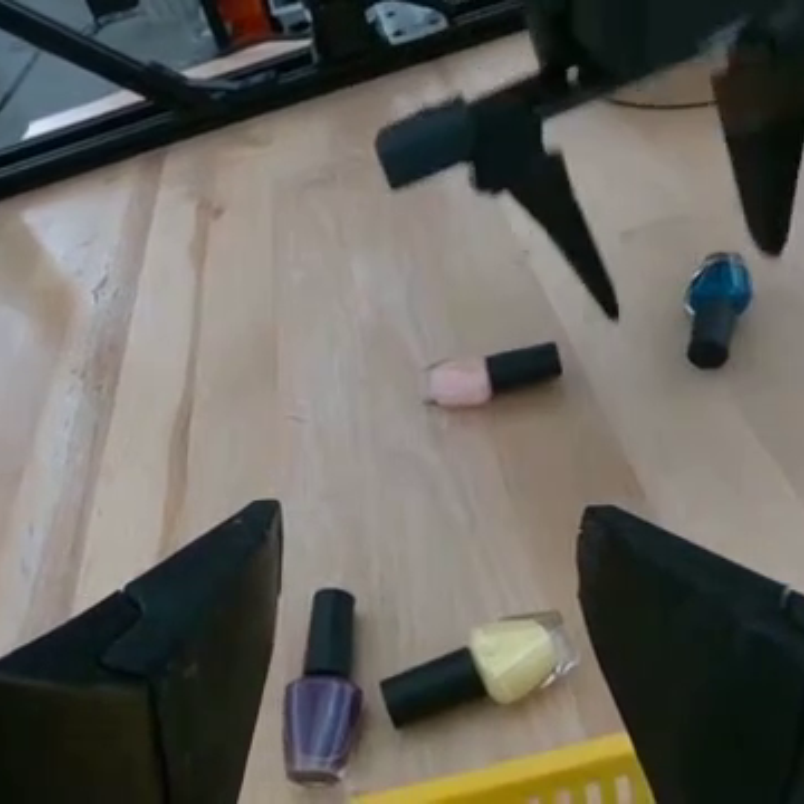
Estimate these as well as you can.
(1) If a person has spotted the purple bottle seen at (x=322, y=702), is looking leftward in the picture the right advice for finding the pink bottle seen at (x=487, y=374)?
[1] yes
[2] no
Solution: 2
(2) If you cut out the purple bottle seen at (x=322, y=702) and the pink bottle seen at (x=487, y=374) and pasted them in a row keeping their left-to-right order, which would be leftmost, the pink bottle seen at (x=487, y=374) or the purple bottle seen at (x=322, y=702)?
[1] the purple bottle
[2] the pink bottle
Solution: 1
